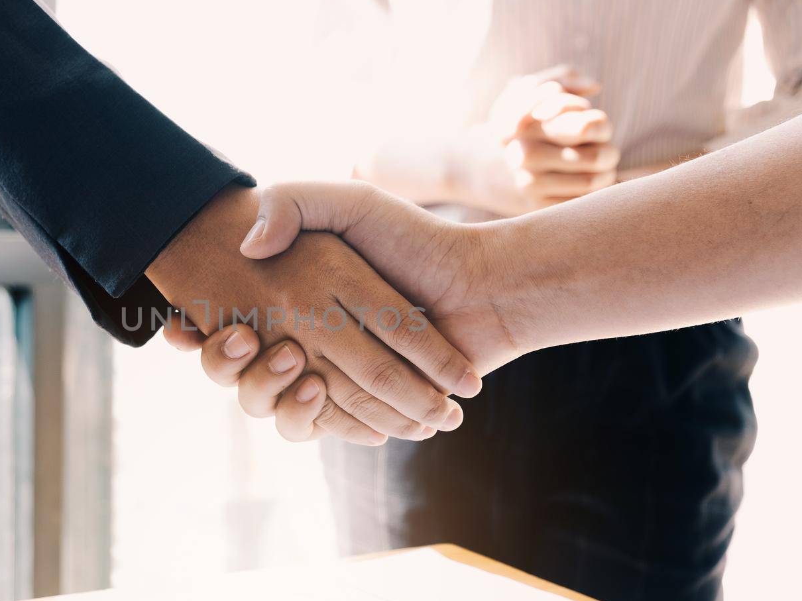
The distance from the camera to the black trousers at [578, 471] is 114.8 centimeters.
